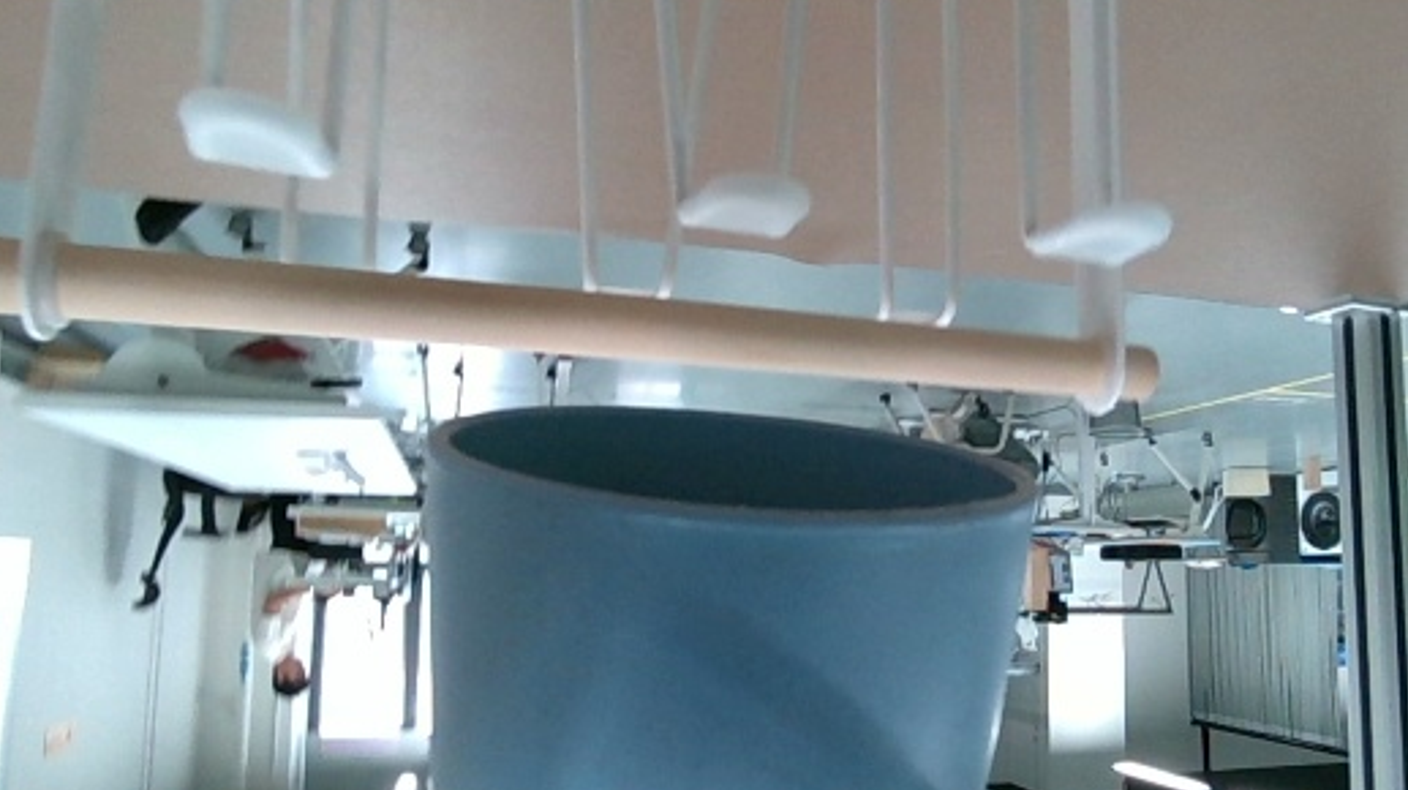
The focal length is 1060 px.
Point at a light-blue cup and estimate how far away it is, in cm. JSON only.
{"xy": [725, 630], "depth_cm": 9.6}
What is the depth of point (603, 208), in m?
0.617
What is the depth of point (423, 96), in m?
0.481
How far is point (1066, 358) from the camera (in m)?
0.244
